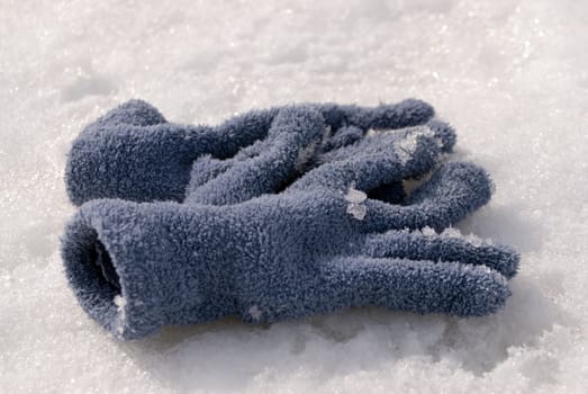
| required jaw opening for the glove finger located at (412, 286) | 2 centimetres |
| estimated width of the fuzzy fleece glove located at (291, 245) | 9 centimetres |
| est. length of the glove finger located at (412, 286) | 8 centimetres |
